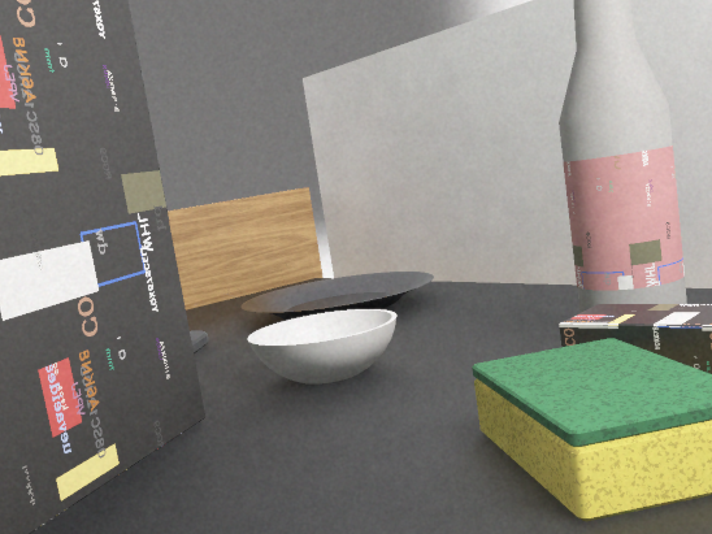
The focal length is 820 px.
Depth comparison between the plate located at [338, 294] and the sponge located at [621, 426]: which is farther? plate
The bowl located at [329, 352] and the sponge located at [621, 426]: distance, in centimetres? 23.6
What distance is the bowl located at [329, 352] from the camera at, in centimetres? 49.0
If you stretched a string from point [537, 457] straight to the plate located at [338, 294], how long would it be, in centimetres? 54.5
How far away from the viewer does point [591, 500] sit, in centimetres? 27.9
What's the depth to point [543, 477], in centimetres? 30.8
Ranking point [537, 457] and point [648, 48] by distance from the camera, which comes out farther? point [648, 48]
